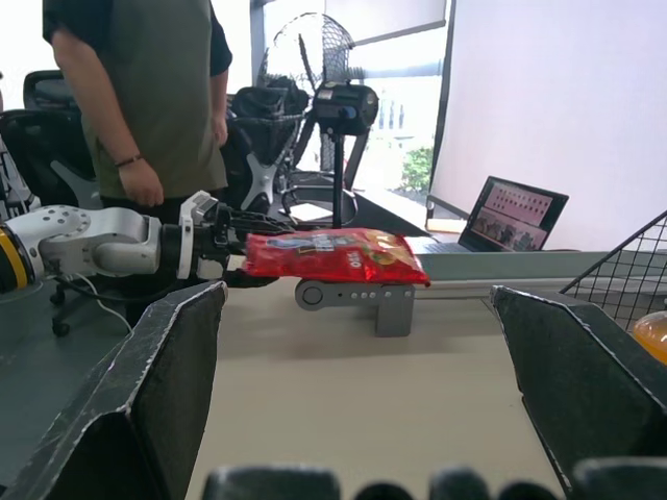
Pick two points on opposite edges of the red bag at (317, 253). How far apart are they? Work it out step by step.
Actual size ≈ 18.6 cm
Opposite edges: (247, 251), (415, 257)
Size in pixels = √((415 − 247)² + (257 − 251)²) = 168 px
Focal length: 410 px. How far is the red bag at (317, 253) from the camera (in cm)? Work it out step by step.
Depth = focal length × actual size / size in pixels = 410 × 18.6 / 168 = 45.4 cm
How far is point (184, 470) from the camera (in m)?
0.071
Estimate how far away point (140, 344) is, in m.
0.067
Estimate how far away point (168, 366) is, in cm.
6.7
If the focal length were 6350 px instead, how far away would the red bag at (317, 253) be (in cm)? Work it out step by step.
Depth = focal length × actual size / size in pixels = 6350 × 18.6 / 168 = 703.0 cm
